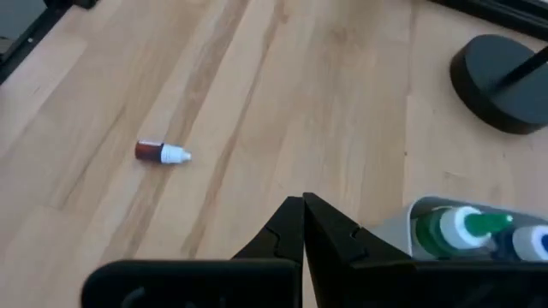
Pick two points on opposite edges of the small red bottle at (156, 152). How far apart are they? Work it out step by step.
Physical size ≈ 4.9 cm
Endpoints: (134, 149), (190, 157)
Size in the image = √((190 - 134)² + (157 - 149)²) = 57 px
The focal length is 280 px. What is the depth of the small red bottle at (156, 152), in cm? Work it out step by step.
Distance from the camera = focal length · physical size / size in the image = 280 · 4.9 / 57 = 24.1 cm
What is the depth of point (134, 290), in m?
0.036
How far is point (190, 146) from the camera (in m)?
0.274
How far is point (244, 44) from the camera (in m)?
0.337
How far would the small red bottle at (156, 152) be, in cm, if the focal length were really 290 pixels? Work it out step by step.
Distance from the camera = focal length · physical size / size in the image = 290 · 4.9 / 57 = 24.9 cm
